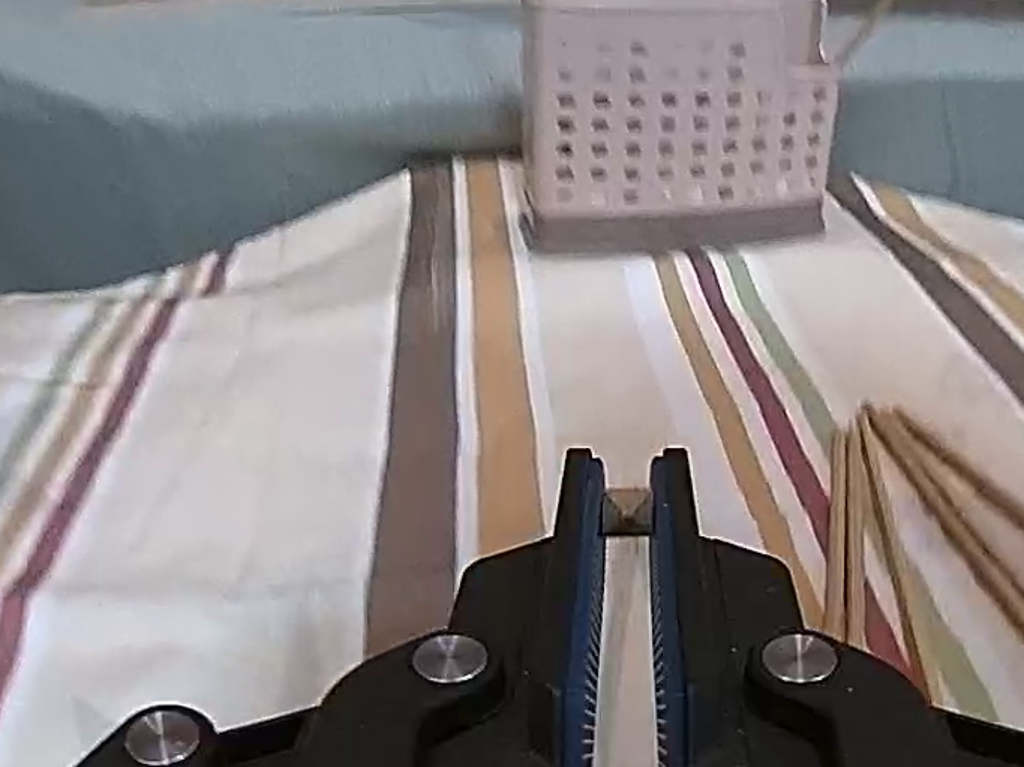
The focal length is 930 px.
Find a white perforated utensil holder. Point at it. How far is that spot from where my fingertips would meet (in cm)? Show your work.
Where the fingertips would meet: at (627, 492), depth ≈ 13.1 cm
White perforated utensil holder: at (681, 111), depth ≈ 51.0 cm
Ahead = object depth - fingertip depth = 51.0 - 13.1 = 37.9 cm
Right of the fingertips ≈ 2.9 cm
Down from the fingertips ≈ -11.3 cm
Straight-line distance = sqrt(ahead^2 + right^2 + down^2) = sqrt(37.9^2 + 2.9^2 + (-11.3)^2) = 39.7 cm
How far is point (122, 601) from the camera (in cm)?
26.7
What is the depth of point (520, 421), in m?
0.389
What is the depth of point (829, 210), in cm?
60.9
